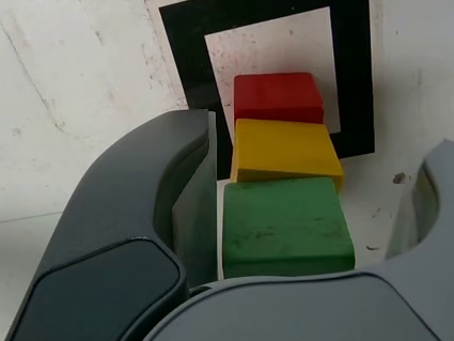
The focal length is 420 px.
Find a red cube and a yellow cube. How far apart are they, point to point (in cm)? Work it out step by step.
Red cube: at (283, 96), depth ≈ 19.3 cm
Yellow cube: at (274, 150), depth ≈ 16.2 cm
Offset in the image plane ≈ 2.8 cm
Depth offset = 19.3 - 16.2 = 3.1 cm
Distance = √(offset in the image plane² + depth offset²) = √(2.8² + 3.1²) = 4.2 cm
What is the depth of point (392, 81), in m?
0.22
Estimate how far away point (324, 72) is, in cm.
21.5
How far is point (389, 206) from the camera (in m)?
0.26
